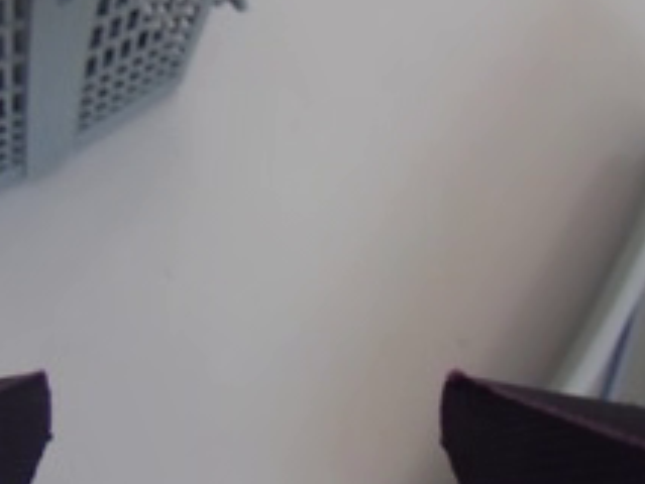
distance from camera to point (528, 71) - 37.7cm
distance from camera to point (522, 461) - 8.3cm
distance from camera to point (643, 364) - 31.8cm
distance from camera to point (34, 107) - 19.9cm
